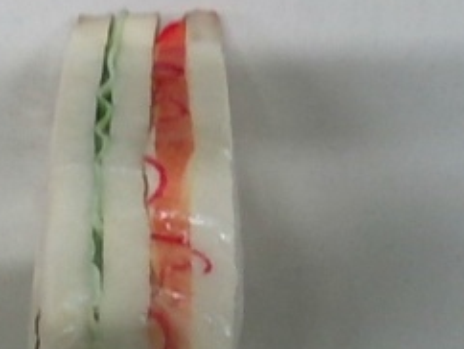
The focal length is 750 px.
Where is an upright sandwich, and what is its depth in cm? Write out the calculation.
Position in the image: (137, 284)
Endpoints: (31, 295), (240, 301)
Size in pixels = √((240 − 31)² + (301 − 295)²) = 209 px
True size ≈ 5.2 cm
Distance from the camera = focal length × true size ÷ size in pixels = 750 × 5.2 ÷ 209 = 18.7 cm
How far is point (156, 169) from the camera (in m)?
0.198
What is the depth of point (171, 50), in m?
0.230
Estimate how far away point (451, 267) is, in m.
0.270
